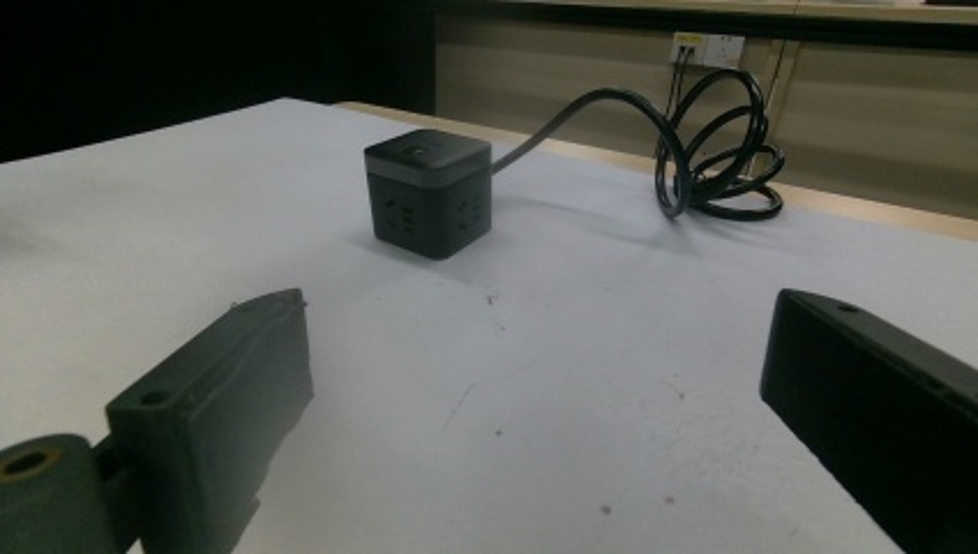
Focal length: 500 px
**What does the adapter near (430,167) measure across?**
~72 millimetres.

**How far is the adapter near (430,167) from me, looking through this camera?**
~270 millimetres.

